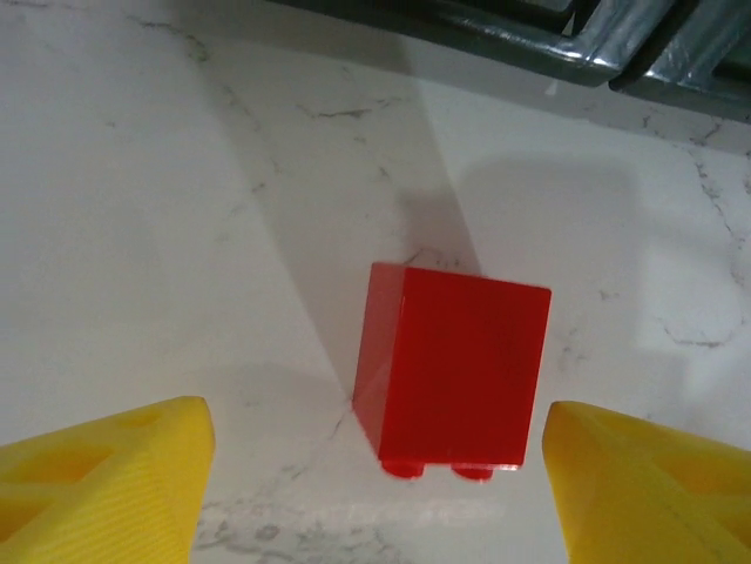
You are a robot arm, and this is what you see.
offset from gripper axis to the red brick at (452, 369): 1.4 cm to the right, 1.3 cm up
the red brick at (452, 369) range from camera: 9.1 cm
